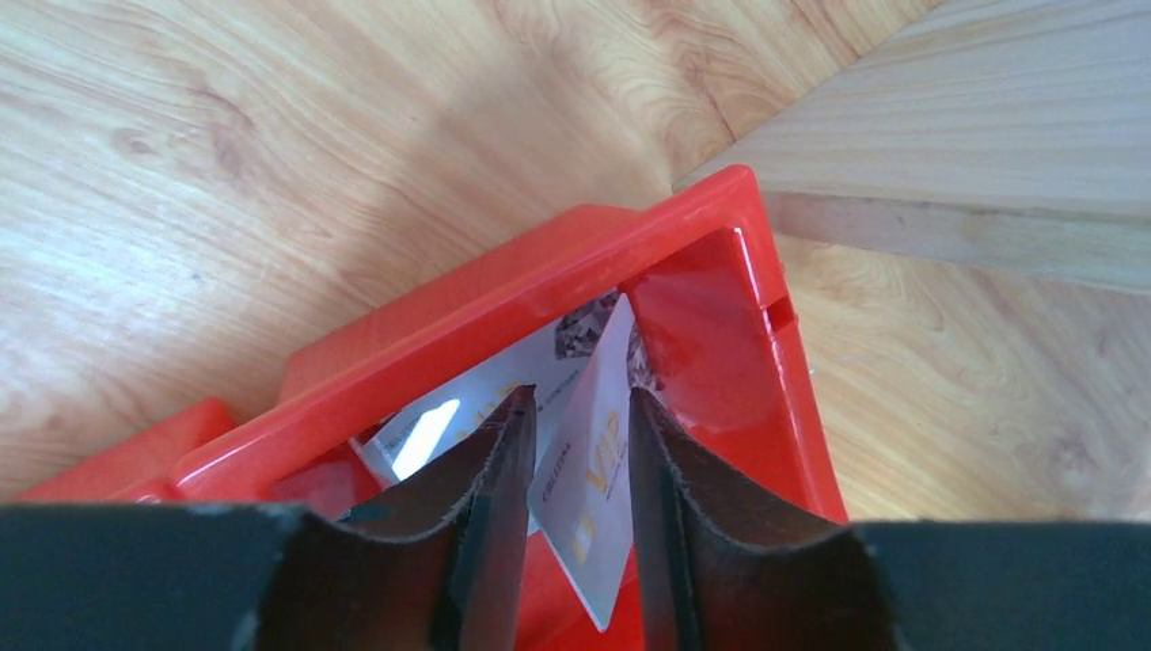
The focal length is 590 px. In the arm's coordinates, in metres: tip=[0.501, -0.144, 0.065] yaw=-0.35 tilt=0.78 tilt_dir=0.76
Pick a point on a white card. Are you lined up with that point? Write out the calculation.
White card: pixel (599, 490)
Spot straight below the gripper: (526, 360)
Offset right in the picture ≈ 0.004 m
Offset up in the picture ≈ -0.024 m
Picture right, in the arm's axes = (cos(yaw), sin(yaw)) = (cos(-0.35), sin(-0.35)) = (0.939, -0.343)
Picture up, in the arm's axes = (-sin(yaw), cos(yaw)) = (0.343, 0.939)
Move = offset right × picture right + offset up × picture up = 0.004 × (0.939, -0.343) + (-0.024) × (0.343, 0.939) = (-0.004, -0.024) m
New position = tip + move = (0.501, -0.144) + (-0.004, -0.024) = (0.497, -0.168) m
Distance to move = √((-0.004)² + (-0.024)²) = 0.024 m
Lined up (within 0.02 m)? 0.024 ≥ 0.02, so no
